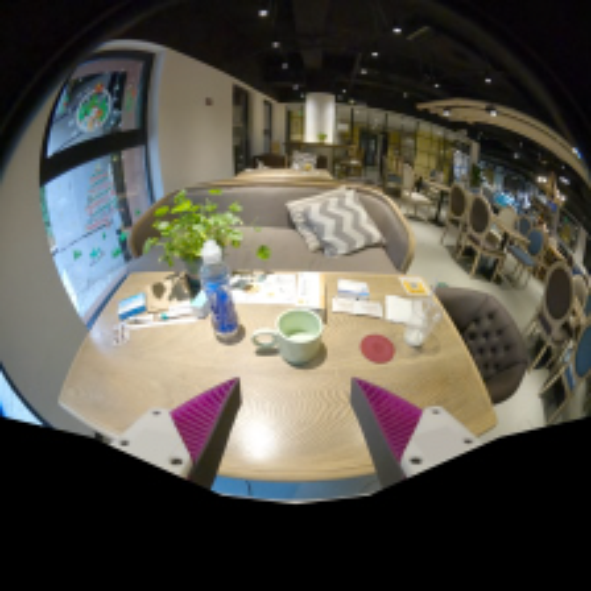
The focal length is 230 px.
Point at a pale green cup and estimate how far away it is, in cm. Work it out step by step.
Pixel: (299, 331)
Edge pixels: (277, 317), (307, 361)
Apparent size = √((307 − 277)² + (361 − 317)²) = 53 px
True size ≈ 11.5 cm
Distance = focal length × true size / apparent size = 230 × 11.5 / 53 = 49.9 cm
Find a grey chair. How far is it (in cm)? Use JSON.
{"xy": [486, 336], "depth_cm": 74.1}
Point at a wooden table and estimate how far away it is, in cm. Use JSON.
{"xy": [278, 391], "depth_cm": 43.7}
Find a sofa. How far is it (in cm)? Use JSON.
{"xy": [278, 238], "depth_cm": 146.9}
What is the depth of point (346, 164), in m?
4.51
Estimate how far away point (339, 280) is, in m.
0.71
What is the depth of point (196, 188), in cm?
151.1
